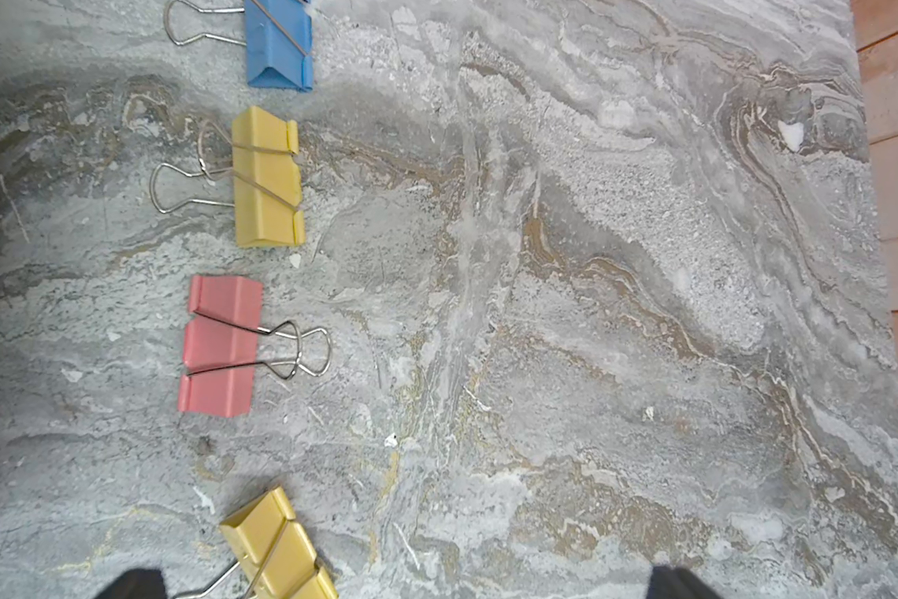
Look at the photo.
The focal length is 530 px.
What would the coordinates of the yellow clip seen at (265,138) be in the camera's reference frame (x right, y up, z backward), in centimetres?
(-6.0, 6.0, -21.7)
